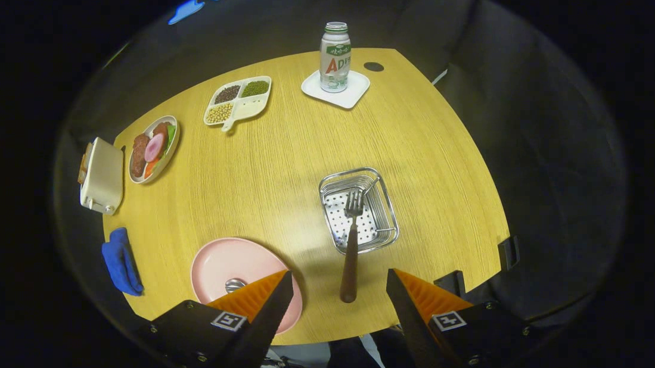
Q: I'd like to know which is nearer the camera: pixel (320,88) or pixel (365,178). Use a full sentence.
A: Out of pixel (320,88) and pixel (365,178), closest to the camera is pixel (365,178).
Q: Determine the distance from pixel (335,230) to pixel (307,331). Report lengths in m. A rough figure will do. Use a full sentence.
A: The estimated distance from pixel (307,331) to pixel (335,230) is 0.21 m.
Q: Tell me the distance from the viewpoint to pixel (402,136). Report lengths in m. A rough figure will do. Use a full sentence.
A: In camera coordinates, pixel (402,136) has a depth of 0.38 m.
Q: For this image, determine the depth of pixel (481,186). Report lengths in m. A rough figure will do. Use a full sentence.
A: Pixel (481,186) sits 0.33 m from the camera.
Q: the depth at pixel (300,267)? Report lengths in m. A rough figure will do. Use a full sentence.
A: In this image, the depth of pixel (300,267) is roughly 0.28 m.
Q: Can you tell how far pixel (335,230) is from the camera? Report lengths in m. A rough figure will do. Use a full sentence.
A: The image puts pixel (335,230) at a depth of 0.30 m.
